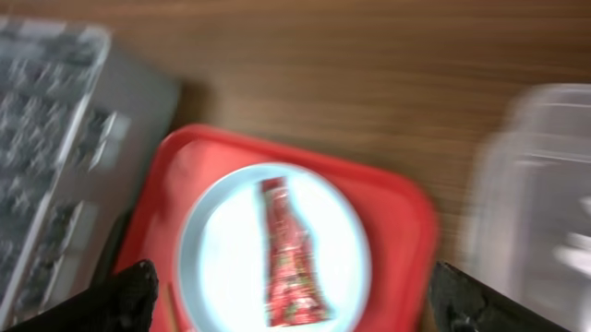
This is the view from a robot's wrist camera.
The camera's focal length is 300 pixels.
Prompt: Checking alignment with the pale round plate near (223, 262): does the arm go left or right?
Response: left

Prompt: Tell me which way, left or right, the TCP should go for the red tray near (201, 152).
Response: left

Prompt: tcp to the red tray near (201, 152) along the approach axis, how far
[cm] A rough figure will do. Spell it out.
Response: twenty-four centimetres

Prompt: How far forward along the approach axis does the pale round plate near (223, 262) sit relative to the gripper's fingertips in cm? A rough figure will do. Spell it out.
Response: sixteen centimetres

